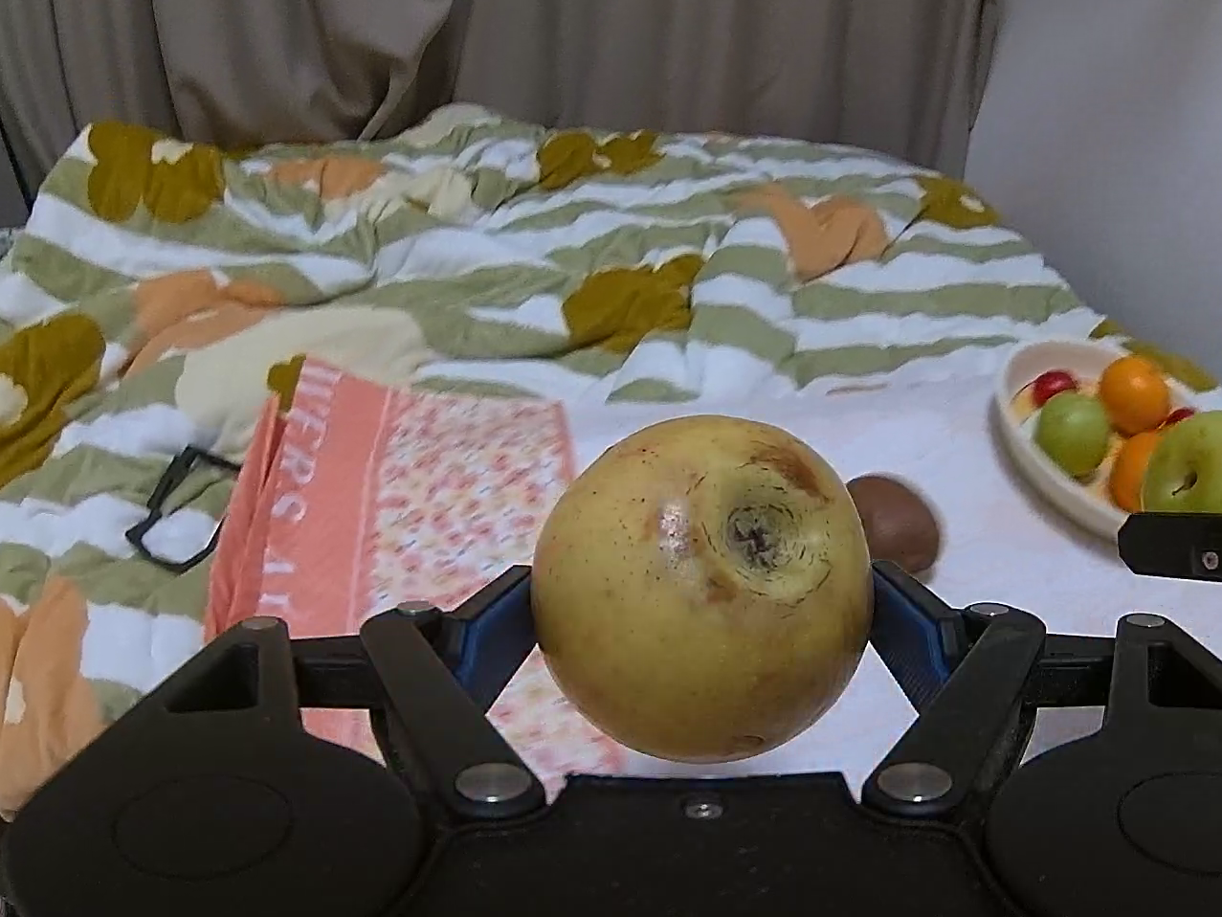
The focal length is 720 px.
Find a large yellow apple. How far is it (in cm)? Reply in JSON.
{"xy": [701, 588], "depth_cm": 11.5}
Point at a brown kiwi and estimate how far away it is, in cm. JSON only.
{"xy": [897, 535], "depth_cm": 32.7}
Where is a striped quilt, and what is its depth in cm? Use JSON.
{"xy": [514, 265], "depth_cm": 83.9}
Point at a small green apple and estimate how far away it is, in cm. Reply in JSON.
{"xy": [1074, 432], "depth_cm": 39.3}
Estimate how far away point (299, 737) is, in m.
0.06
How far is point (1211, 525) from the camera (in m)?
0.15
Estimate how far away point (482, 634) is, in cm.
11.4
